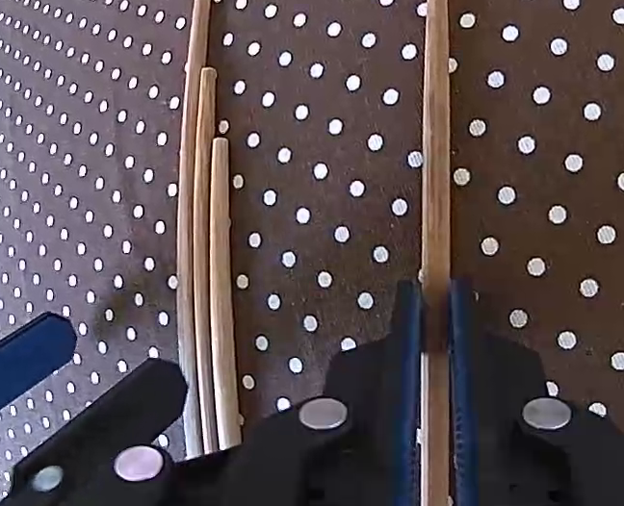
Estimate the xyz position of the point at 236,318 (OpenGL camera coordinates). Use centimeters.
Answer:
(-2.1, -1.8, -16.1)

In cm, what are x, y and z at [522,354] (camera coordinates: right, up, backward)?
(3.5, -1.8, -9.5)

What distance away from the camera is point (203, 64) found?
0.171 metres

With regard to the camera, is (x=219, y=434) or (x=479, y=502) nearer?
(x=479, y=502)

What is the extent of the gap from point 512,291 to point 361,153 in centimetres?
4.9

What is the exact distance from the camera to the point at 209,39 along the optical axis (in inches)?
6.74

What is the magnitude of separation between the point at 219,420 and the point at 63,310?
3.11 inches

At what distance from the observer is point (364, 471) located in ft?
0.254

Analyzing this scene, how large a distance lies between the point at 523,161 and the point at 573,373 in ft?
0.157

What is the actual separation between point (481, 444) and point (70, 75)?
195 mm

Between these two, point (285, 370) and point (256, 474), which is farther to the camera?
point (285, 370)

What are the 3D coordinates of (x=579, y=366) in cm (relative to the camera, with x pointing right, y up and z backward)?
(5.4, -2.6, -11.4)

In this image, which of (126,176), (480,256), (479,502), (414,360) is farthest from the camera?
(126,176)

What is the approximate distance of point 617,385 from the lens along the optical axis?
4.33 inches

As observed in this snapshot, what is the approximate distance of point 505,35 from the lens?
0.408ft

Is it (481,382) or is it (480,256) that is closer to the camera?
(481,382)

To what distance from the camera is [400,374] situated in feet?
0.313

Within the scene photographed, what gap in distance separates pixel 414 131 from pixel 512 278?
0.041 metres

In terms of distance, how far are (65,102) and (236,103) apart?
8.5 centimetres

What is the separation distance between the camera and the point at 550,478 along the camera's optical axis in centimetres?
7.1

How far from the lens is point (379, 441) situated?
0.270 ft

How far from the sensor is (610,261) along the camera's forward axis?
11.2 cm

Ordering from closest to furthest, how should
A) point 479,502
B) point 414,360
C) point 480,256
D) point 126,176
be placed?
point 479,502 < point 414,360 < point 480,256 < point 126,176
